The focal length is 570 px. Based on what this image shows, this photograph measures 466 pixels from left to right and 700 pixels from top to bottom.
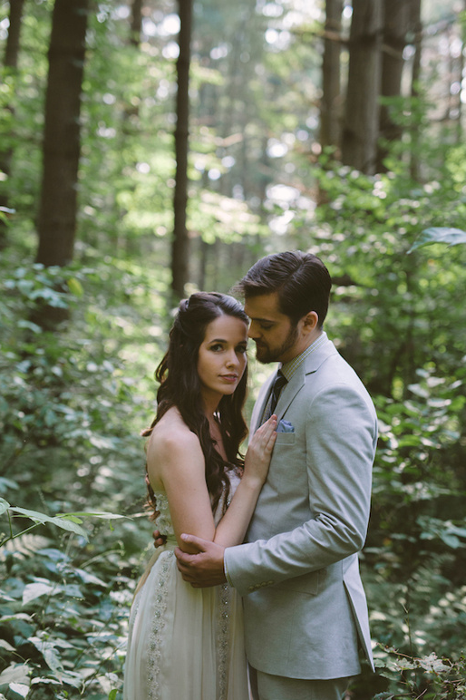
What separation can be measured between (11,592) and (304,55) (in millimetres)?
18559

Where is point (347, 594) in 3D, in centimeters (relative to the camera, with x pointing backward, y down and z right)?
(-217, 93, 44)

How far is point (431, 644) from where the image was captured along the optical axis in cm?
330

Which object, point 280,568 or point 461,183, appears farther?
point 461,183

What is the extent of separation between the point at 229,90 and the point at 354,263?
1039 inches

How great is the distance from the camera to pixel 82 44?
599 centimetres

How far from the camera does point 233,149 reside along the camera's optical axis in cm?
2950

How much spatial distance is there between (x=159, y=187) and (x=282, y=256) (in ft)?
34.2

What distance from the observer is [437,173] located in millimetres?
7408

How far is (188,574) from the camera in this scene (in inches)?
86.2

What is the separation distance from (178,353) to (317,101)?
11.0 metres

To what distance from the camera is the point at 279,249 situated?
17.6 ft

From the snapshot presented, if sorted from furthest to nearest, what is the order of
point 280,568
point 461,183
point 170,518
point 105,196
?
point 105,196
point 461,183
point 170,518
point 280,568

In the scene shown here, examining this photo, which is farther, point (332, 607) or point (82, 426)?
point (82, 426)

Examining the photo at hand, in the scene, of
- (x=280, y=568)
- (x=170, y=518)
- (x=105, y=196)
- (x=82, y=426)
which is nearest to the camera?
(x=280, y=568)

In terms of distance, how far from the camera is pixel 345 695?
3.40 meters

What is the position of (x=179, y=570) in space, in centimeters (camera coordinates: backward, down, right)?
(-228, 89, -21)

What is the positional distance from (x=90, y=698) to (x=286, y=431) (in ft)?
5.08

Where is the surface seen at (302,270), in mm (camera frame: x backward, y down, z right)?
(-2288, -321, 281)

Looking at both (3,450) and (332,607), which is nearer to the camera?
(332,607)

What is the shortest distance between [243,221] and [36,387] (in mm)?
7813

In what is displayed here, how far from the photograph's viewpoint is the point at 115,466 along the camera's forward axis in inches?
210

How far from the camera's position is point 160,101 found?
14.3 m
